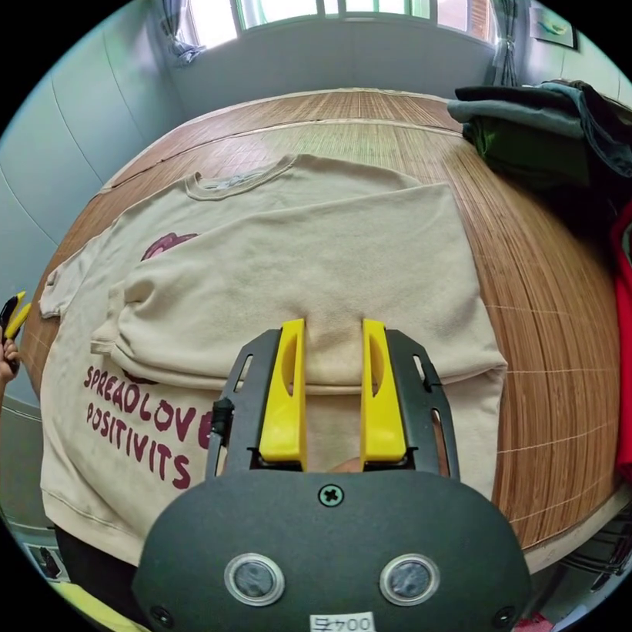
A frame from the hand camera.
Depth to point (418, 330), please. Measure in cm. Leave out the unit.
18.3
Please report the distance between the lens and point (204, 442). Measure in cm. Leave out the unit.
17.2
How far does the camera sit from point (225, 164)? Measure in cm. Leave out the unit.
44.5
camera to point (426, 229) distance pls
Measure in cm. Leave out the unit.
24.9
